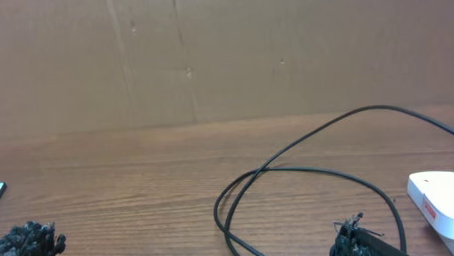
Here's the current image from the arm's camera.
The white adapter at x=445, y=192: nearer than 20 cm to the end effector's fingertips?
No

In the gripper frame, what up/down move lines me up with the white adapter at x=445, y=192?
10.0 cm down

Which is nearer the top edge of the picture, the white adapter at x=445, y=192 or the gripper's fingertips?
The white adapter at x=445, y=192

